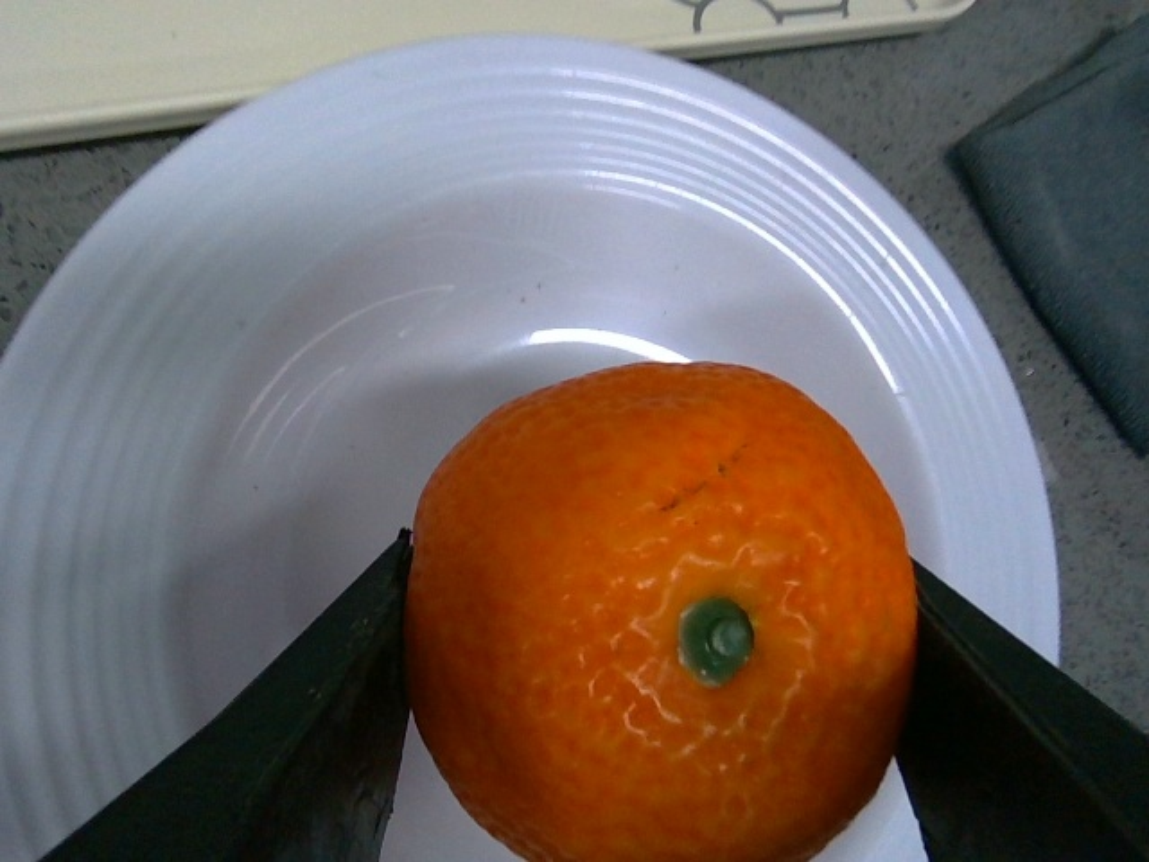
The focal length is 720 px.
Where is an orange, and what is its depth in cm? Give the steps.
Pixel: (629, 494)
Edge pixels: (406, 612), (914, 612)
Apparent span = 914 - 406 = 508 px
Physical span ≈ 5.8 cm
Depth = focal length × physical span / apparent span = 720 × 5.8 / 508 = 8.2 cm
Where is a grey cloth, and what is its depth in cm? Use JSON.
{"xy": [1060, 166], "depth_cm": 22.5}
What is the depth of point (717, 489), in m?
0.07
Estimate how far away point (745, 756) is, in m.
0.07
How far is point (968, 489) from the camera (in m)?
0.17
